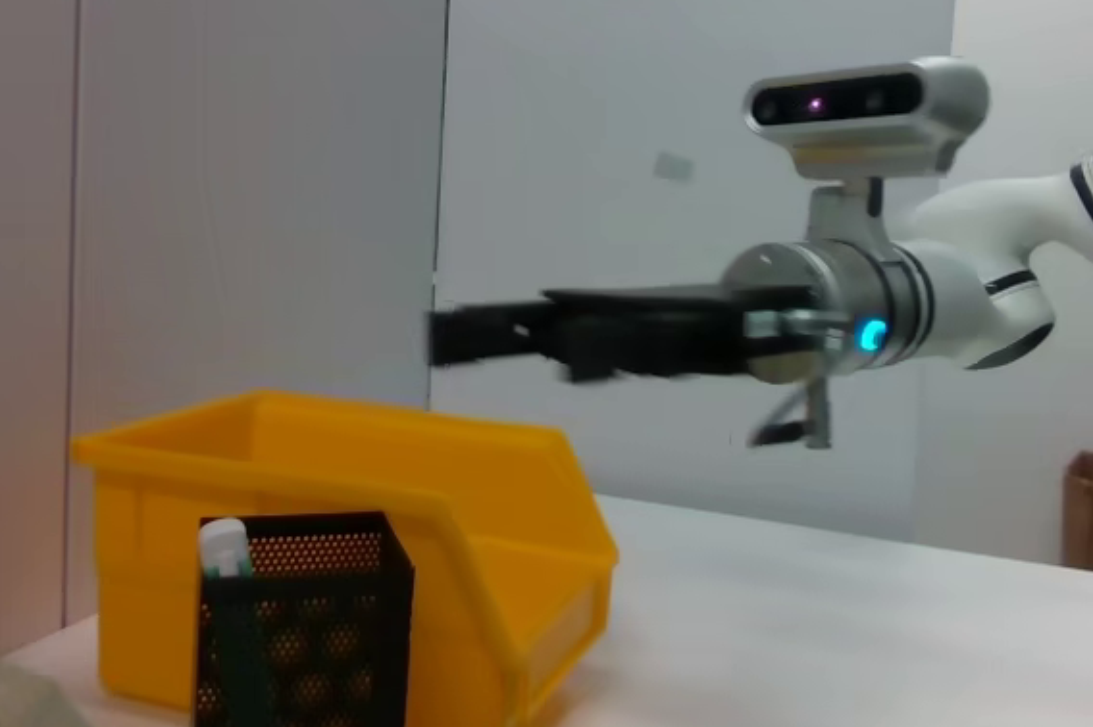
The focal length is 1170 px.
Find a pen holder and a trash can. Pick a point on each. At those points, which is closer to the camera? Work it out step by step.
Pen holder: at (303, 629), depth ≈ 40.4 cm
Trash can: at (472, 483), depth ≈ 60.8 cm
Depths: 40.4 < 60.8
Answer: pen holder
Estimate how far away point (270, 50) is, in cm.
75.1
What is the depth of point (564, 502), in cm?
59.4
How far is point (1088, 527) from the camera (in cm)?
248.7
